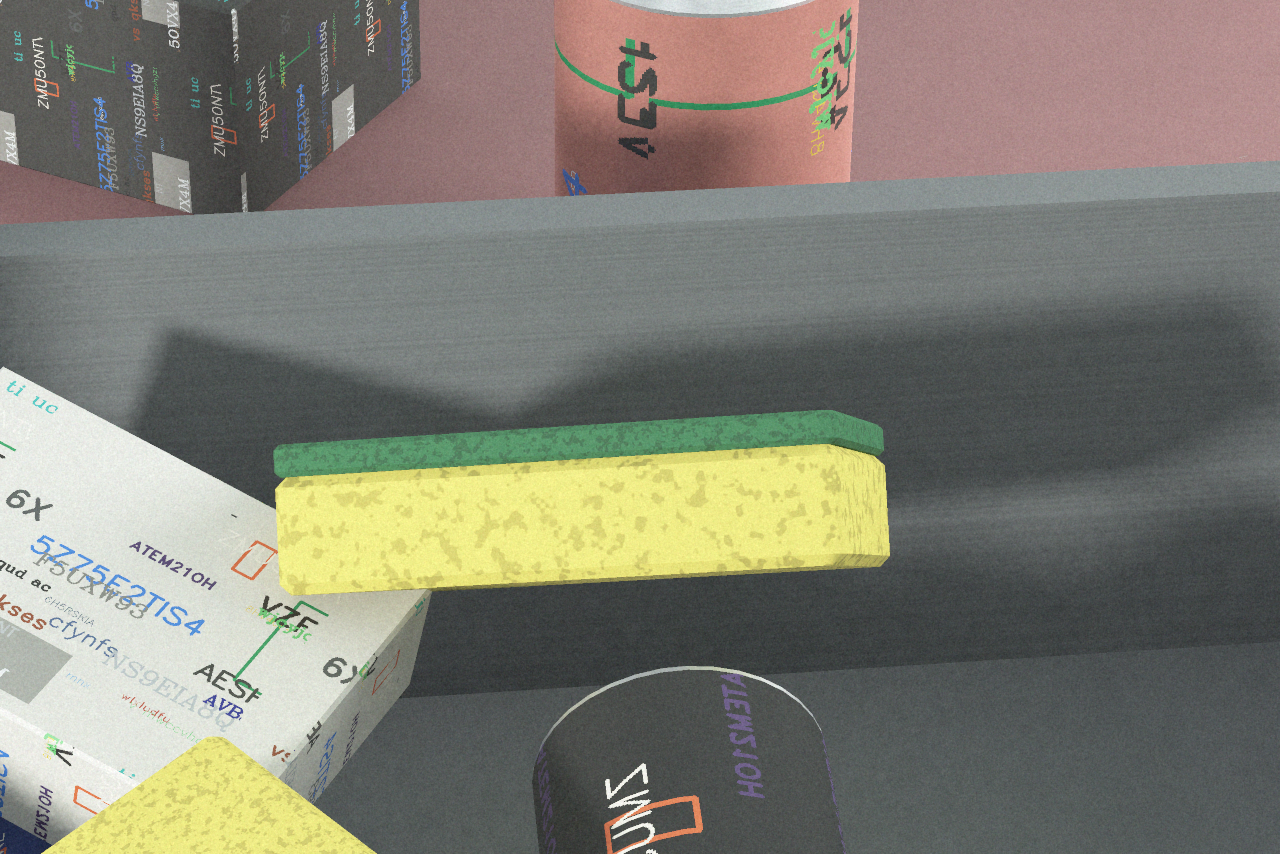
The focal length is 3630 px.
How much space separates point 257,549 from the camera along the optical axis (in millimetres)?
672

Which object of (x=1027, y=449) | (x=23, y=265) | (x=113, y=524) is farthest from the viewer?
(x=1027, y=449)

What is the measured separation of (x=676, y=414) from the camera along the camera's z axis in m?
0.762

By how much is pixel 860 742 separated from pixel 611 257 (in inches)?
4.88

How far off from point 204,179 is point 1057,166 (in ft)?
0.769

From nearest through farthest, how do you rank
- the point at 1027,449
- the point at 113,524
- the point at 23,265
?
1. the point at 113,524
2. the point at 23,265
3. the point at 1027,449

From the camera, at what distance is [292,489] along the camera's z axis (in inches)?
25.92

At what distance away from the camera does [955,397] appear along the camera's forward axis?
768mm

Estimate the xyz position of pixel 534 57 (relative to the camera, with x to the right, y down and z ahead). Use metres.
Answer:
(-0.031, -0.107, 1.053)

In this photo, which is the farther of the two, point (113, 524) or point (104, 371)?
point (104, 371)

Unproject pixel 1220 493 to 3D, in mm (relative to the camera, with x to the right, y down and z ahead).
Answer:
(127, 14, 790)

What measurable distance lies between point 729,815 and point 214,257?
186 mm

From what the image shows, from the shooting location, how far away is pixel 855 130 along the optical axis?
101.8cm

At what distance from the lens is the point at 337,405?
2.462 ft

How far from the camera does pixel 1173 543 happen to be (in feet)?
2.613

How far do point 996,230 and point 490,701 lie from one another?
154 mm

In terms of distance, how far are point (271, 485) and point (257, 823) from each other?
17.8cm

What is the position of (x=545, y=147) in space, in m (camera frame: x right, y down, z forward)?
(-0.026, -0.078, 1.008)

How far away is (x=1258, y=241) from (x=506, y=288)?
0.516 ft

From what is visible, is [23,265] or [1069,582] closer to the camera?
[23,265]

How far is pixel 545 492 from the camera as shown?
649mm

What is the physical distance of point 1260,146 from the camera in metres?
1.013
